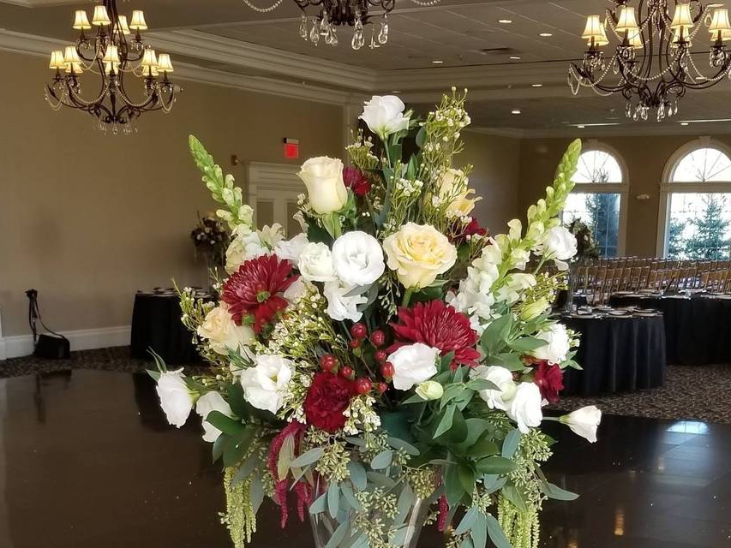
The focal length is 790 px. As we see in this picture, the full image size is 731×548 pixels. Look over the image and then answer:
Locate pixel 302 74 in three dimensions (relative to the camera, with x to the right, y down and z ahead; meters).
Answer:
(-0.94, -3.00, 11.94)

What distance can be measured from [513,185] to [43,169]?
46.4 ft

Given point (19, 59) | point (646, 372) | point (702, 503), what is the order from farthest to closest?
point (19, 59) → point (646, 372) → point (702, 503)

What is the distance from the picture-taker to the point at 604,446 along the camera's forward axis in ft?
18.3

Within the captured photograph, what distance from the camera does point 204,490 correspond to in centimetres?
442

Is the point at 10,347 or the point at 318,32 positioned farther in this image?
the point at 10,347

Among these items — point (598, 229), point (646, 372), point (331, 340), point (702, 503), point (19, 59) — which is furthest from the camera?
point (598, 229)

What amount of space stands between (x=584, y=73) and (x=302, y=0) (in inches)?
113

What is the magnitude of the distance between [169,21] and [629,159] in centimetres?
1472

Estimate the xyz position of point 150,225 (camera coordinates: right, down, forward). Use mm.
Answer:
(-2977, -670, 10975)

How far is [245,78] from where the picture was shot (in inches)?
478

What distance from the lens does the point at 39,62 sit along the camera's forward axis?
953 centimetres

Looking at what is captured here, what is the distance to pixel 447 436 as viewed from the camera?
1188 millimetres

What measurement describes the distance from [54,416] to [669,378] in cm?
630

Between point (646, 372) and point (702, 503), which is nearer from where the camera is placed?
point (702, 503)

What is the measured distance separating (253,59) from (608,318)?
6.19 metres

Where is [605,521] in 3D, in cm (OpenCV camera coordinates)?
(123, 127, 406)

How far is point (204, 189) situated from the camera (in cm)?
1175

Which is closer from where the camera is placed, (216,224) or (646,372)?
(646,372)

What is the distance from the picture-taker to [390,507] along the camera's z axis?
122 centimetres

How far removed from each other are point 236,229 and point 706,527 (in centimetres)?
354

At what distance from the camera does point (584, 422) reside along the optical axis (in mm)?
1248

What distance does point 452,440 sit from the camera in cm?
119
